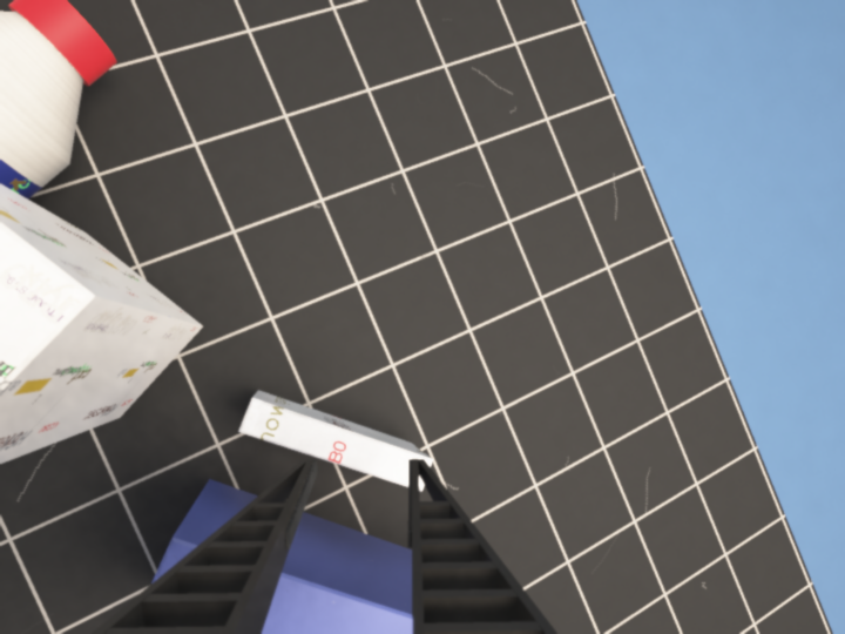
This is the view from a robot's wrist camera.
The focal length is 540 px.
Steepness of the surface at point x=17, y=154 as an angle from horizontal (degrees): 64
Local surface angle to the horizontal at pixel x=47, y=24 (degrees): 13
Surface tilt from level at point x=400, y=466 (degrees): 0
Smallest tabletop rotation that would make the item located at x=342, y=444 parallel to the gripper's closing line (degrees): 21
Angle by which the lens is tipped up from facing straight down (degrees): 14
